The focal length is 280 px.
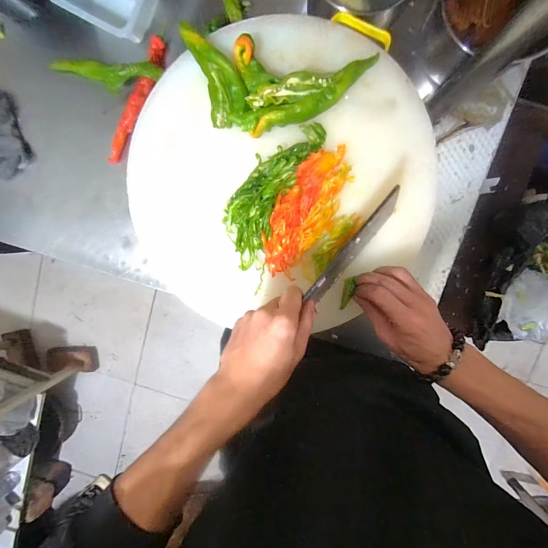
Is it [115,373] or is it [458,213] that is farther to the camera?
[115,373]

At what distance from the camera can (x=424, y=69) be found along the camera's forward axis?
1.502 feet

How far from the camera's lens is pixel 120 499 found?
236 millimetres

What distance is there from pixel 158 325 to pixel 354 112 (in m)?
1.37

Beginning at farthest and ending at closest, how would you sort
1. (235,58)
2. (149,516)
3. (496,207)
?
(496,207)
(235,58)
(149,516)

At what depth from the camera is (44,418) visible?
120.5 centimetres

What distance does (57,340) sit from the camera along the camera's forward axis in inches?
56.01

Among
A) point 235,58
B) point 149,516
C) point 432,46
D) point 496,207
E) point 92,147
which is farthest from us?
point 496,207

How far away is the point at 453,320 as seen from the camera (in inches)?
26.61

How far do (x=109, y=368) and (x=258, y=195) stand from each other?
152.1 centimetres

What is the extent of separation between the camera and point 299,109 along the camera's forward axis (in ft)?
1.11

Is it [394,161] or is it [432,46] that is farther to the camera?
[432,46]

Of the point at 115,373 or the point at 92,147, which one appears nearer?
the point at 92,147

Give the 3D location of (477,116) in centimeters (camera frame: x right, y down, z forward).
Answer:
(33.1, -25.6, 45.1)

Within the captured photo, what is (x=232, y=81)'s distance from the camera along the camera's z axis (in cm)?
34.9

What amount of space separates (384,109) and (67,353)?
1.74 metres

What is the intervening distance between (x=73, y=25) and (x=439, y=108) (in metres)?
0.67

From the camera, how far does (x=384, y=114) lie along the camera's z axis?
0.36m

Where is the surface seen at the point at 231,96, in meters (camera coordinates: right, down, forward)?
(-0.055, -0.231, 0.361)

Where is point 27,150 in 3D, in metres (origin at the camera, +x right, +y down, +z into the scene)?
(-0.454, -0.228, 0.508)

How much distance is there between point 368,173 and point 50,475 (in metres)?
1.95

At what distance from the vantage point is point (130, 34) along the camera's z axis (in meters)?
0.44

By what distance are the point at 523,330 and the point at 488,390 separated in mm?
530
